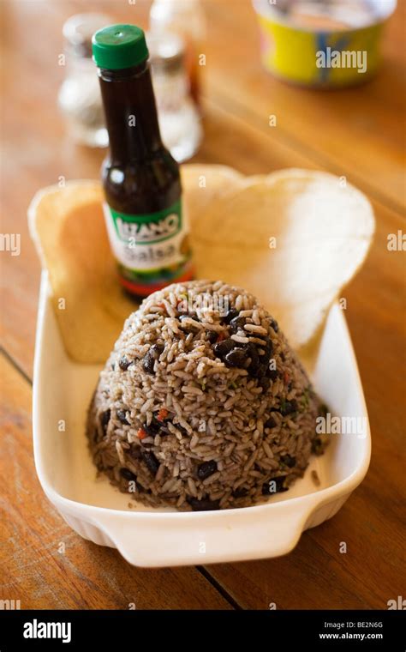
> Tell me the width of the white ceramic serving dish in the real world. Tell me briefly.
Around 13.2 cm across.
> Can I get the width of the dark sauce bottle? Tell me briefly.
Maybe 3.7 cm.
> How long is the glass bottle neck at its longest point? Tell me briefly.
4.4 cm, roughly.
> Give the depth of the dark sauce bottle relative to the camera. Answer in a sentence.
Its depth is about 55.2 cm.
